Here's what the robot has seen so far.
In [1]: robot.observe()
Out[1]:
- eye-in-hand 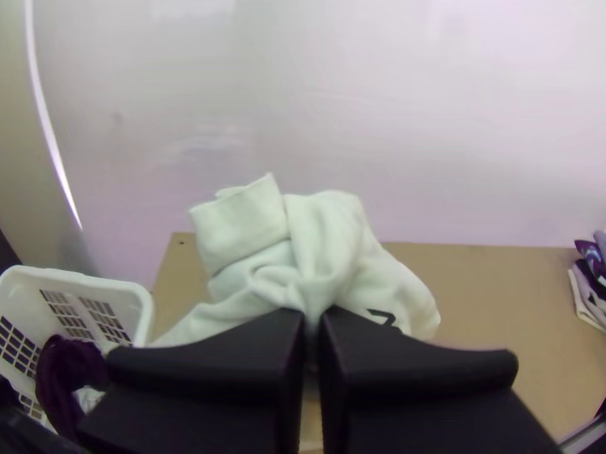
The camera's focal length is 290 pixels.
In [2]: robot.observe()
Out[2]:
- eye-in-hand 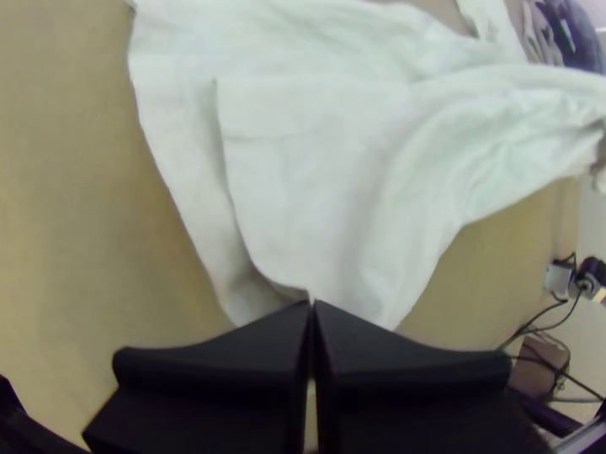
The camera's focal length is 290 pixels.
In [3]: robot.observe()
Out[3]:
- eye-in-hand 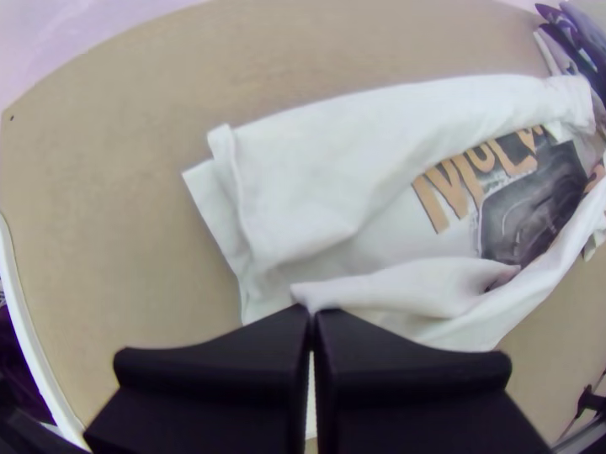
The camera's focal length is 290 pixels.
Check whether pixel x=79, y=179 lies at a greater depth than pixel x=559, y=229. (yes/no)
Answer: No
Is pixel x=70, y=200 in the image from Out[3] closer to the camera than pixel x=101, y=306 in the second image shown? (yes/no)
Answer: No
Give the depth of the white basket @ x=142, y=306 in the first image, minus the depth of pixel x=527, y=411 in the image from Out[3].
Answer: 5.7 in
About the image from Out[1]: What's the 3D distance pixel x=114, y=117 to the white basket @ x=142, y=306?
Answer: 14.8 in
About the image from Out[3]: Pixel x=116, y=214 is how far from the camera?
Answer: 7.7 in
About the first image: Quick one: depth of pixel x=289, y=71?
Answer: 17.2 in
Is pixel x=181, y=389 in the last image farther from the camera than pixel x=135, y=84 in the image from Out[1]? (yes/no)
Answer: No
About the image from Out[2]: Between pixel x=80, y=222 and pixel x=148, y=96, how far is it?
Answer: 3.6 in
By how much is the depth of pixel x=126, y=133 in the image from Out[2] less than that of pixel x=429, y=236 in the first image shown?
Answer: 20.8 in
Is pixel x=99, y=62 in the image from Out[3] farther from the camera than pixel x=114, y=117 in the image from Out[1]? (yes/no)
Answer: No
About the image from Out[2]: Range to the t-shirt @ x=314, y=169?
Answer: 7.6 in
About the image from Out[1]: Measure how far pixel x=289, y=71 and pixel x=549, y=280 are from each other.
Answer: 27.5 in
